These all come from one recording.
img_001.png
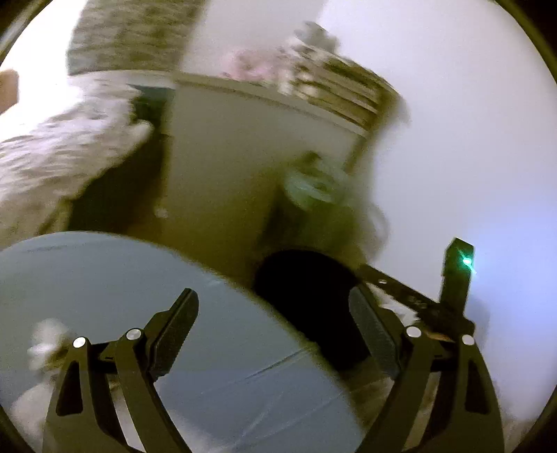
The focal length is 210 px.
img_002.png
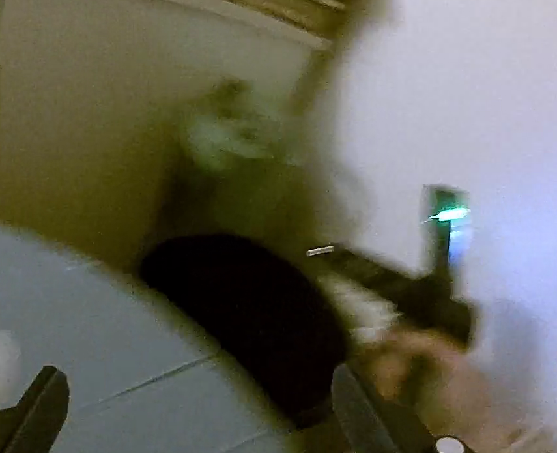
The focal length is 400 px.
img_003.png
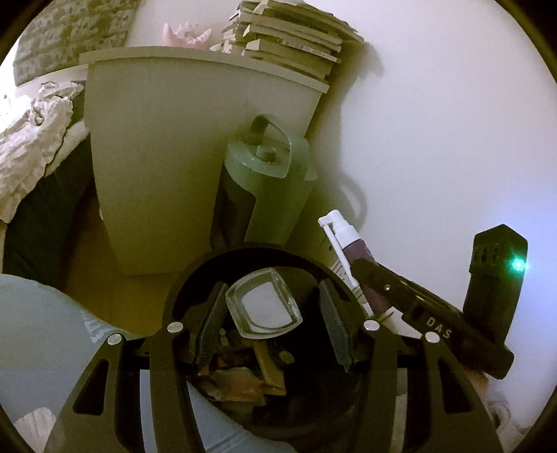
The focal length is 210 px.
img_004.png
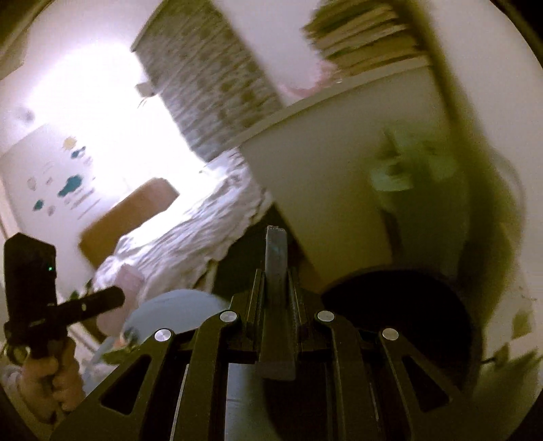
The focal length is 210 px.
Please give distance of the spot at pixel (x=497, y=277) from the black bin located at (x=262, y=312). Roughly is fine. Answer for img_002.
320 mm

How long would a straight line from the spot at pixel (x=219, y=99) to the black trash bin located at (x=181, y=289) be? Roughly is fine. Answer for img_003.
397 mm

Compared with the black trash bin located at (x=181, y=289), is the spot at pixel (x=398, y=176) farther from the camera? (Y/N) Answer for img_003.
Y

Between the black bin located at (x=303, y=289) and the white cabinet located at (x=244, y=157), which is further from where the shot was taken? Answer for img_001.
the white cabinet

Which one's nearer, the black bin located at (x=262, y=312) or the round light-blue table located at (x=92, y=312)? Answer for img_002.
the round light-blue table

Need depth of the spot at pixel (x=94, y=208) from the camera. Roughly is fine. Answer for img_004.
1919 mm

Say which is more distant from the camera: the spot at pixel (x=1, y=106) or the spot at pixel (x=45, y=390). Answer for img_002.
the spot at pixel (x=1, y=106)

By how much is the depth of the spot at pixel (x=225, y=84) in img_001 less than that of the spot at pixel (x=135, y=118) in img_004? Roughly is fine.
1725 mm

